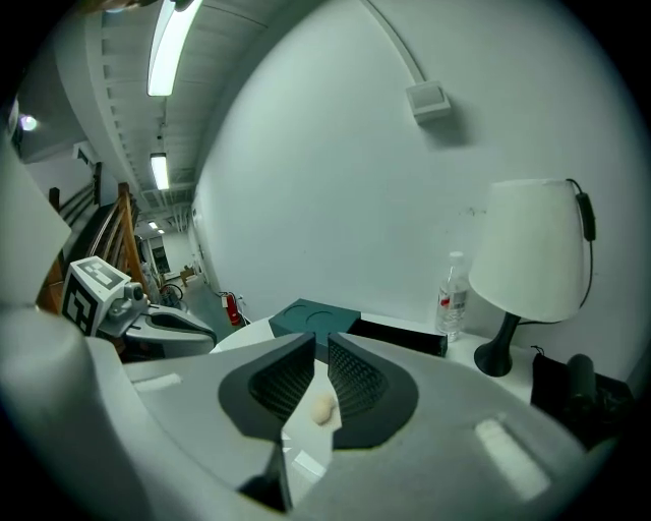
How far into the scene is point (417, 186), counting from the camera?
Point (417, 186) sits about 12.5 inches away.

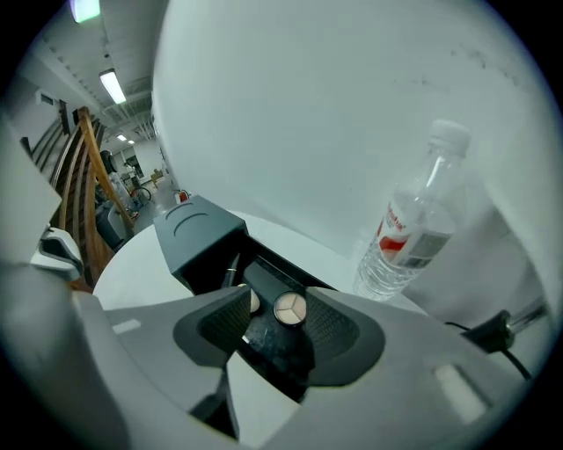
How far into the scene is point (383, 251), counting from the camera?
Point (383, 251) sits about 4.4 inches away.

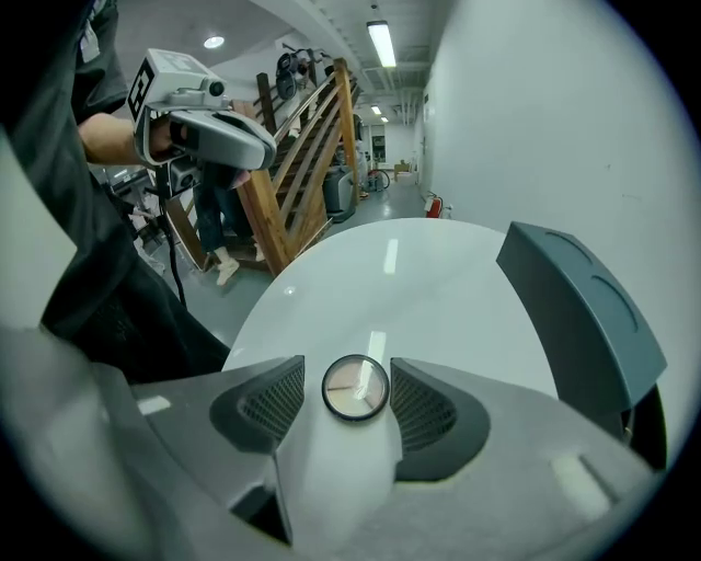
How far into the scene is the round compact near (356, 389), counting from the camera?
The round compact near (356, 389) sits about 4.2 inches away.

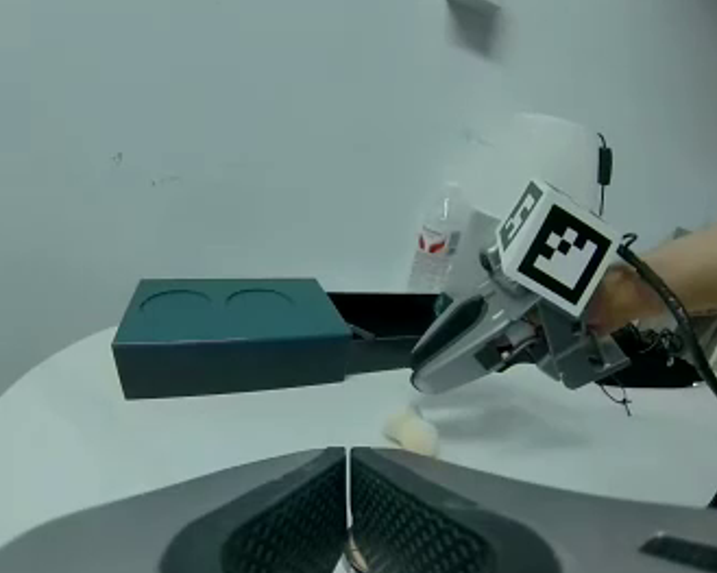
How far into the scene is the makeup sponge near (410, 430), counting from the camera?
The makeup sponge near (410, 430) sits about 11.6 inches away.

